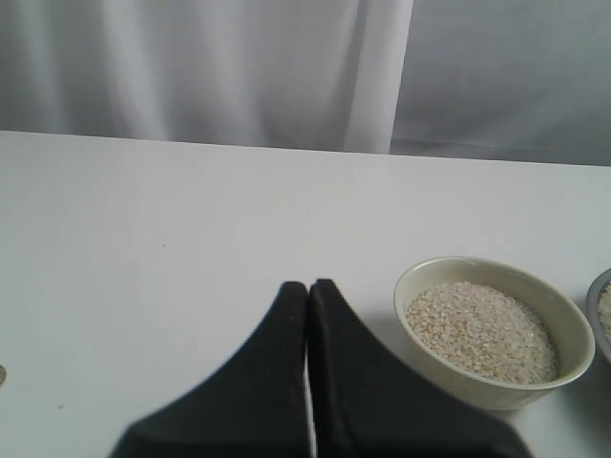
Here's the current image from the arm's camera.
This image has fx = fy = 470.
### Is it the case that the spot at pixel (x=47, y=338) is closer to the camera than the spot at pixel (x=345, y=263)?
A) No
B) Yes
B

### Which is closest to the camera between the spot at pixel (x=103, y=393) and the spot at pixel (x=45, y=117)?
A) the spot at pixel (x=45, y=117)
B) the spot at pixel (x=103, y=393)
B

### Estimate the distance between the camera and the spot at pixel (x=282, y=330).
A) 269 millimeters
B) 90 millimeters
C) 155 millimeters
B

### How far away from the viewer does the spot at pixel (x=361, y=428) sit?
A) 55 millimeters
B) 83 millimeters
A

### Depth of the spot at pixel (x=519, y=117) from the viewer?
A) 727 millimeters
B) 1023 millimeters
A

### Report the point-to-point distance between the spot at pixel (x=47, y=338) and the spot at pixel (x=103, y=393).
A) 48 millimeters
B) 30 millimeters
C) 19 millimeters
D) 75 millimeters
D

